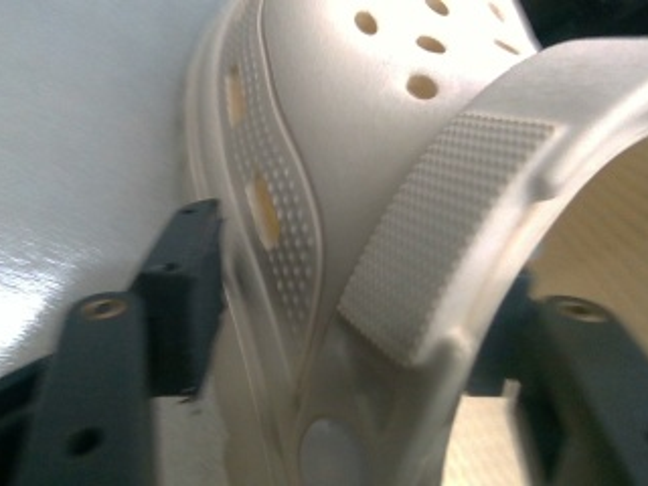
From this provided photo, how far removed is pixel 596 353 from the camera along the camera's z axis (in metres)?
0.069

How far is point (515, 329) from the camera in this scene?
0.083 meters

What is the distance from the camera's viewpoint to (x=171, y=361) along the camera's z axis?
79mm

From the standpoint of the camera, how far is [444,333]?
6.7 cm

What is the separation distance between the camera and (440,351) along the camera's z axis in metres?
0.067

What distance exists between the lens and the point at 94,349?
0.063m

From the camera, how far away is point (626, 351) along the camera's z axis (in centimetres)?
7.0

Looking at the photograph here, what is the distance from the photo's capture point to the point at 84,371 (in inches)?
2.30

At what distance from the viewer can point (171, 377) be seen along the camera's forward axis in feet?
0.261
